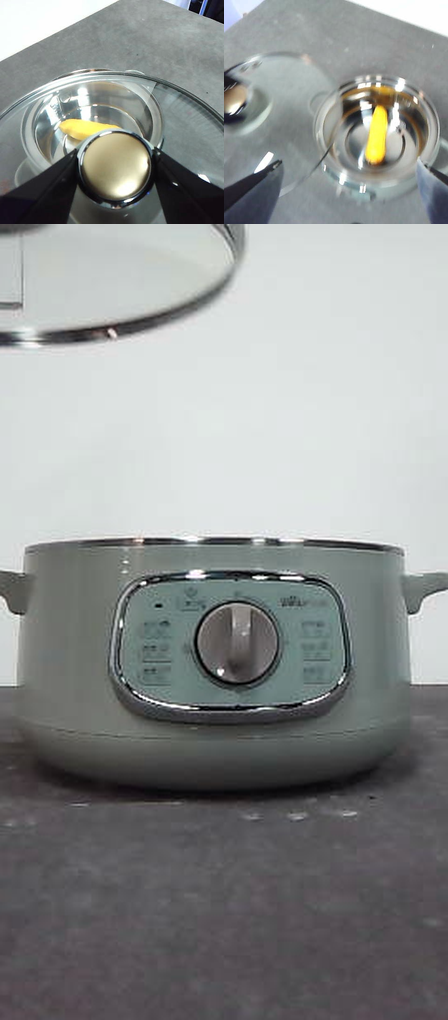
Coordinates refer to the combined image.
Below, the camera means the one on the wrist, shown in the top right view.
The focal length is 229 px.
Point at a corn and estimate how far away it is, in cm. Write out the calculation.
Location: (376, 134)
Edges: (373, 165), (383, 106)
Size in the image = √((383 - 373)² + (165 - 106)²) = 60 px
True size ≈ 12.8 cm
Depth = focal length × true size / size in the image = 229 × 12.8 / 60 = 48.9 cm
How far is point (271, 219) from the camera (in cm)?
50.0
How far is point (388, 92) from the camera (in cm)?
47.4
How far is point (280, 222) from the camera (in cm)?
49.5
